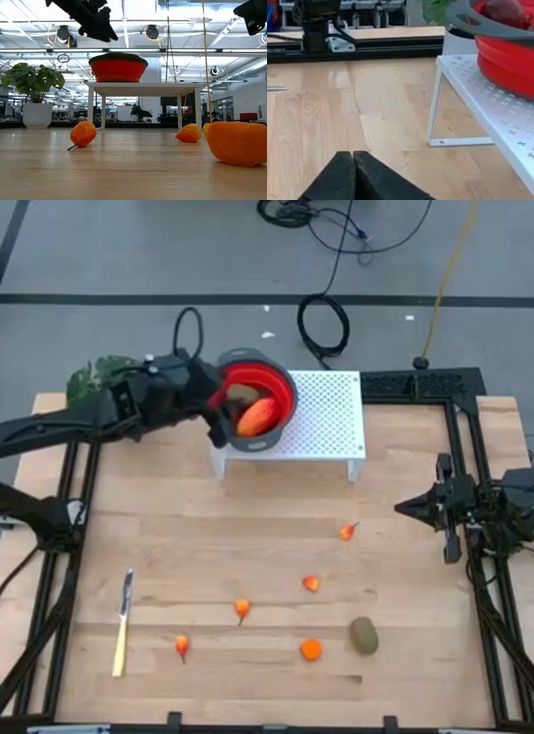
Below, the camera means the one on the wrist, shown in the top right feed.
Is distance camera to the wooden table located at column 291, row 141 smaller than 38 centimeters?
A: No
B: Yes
A
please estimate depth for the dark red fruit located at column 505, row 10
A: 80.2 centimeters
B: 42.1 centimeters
B
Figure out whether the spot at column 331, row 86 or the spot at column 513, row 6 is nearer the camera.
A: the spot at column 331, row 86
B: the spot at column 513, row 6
B
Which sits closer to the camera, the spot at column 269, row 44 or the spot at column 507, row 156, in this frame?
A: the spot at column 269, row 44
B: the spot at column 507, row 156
B
